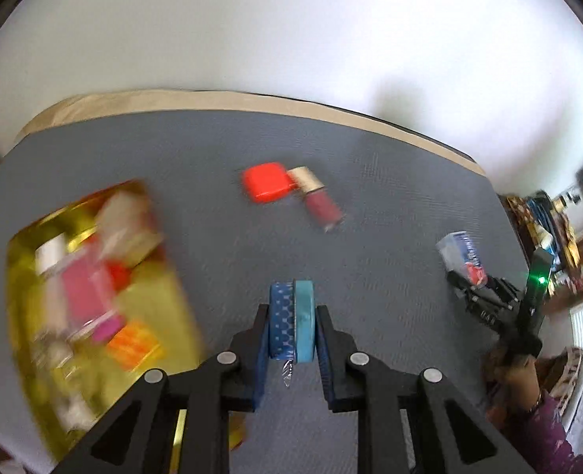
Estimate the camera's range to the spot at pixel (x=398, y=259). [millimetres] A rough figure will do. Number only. 284
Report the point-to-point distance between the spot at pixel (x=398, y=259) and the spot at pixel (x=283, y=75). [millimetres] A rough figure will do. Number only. 387
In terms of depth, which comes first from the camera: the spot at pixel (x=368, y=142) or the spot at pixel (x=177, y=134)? spot at pixel (x=177, y=134)
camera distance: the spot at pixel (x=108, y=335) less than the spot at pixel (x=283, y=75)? yes
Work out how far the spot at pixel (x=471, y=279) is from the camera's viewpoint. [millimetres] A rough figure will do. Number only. 259
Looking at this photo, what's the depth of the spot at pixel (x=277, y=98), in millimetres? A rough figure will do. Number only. 410
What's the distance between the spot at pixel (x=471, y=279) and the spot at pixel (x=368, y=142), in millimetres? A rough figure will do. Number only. 290
